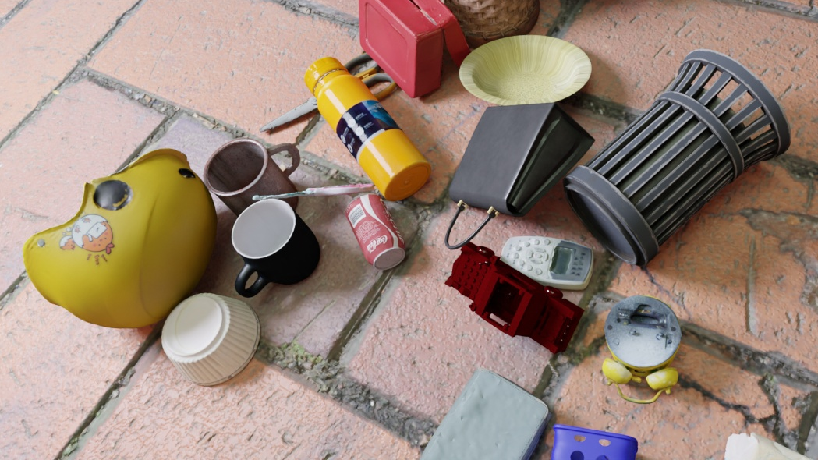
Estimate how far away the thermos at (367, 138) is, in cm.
100.6
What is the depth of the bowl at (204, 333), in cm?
89.7
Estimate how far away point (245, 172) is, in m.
0.934
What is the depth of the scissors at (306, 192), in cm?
93.3
